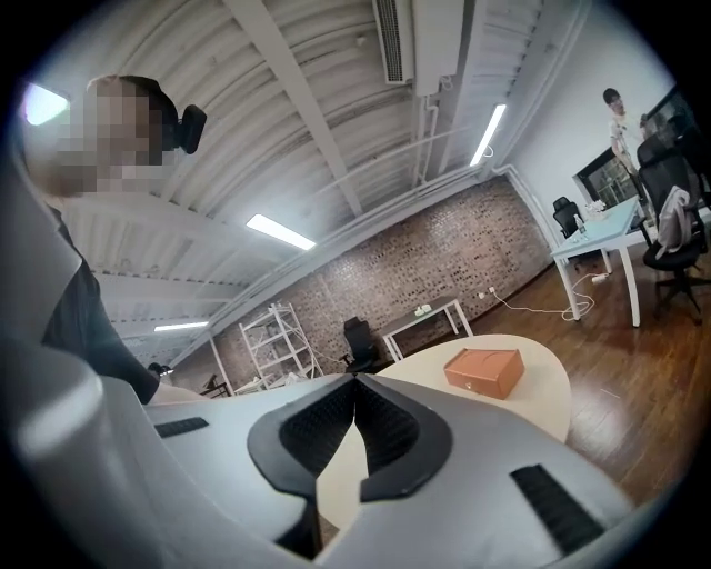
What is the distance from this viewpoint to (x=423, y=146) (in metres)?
2.045

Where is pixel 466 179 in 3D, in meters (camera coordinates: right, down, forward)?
(2.442, -2.364, 2.994)

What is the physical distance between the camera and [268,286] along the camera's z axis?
3.630m

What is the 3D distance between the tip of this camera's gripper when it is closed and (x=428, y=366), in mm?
899

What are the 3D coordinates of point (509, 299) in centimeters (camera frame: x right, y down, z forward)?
(303.0, 28.0, 265.2)

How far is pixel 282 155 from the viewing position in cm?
151.6

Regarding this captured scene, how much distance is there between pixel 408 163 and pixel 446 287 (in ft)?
7.775

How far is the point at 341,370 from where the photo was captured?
10.785 ft

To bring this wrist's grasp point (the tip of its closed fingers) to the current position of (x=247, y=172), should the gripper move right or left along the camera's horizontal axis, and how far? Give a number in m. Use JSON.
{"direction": "left", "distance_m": 1.220}

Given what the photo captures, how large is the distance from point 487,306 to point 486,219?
1.795 meters

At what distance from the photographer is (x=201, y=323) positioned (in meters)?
3.062

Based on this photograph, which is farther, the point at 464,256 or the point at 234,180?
the point at 464,256

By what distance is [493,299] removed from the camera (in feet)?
9.013

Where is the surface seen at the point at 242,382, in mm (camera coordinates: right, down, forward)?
(-3066, 2631, 3652)

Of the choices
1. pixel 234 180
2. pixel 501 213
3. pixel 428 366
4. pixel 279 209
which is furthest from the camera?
pixel 501 213

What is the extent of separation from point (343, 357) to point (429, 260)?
2397 mm

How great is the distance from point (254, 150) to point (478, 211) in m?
3.960

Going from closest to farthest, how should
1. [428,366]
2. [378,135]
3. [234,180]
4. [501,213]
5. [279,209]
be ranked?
[428,366] < [234,180] < [378,135] < [279,209] < [501,213]

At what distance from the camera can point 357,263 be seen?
3.344m

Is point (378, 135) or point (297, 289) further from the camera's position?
point (297, 289)

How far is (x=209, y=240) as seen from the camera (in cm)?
173.0

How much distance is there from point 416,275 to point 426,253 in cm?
46.3

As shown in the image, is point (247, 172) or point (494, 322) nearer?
point (247, 172)

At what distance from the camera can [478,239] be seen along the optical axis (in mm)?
2893

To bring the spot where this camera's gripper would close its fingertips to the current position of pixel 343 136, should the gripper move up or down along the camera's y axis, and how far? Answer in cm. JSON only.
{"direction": "up", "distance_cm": 183.9}

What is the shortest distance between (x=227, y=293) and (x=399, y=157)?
14.235 feet

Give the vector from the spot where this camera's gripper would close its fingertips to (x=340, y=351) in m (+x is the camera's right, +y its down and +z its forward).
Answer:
(-0.322, 1.317, 3.218)
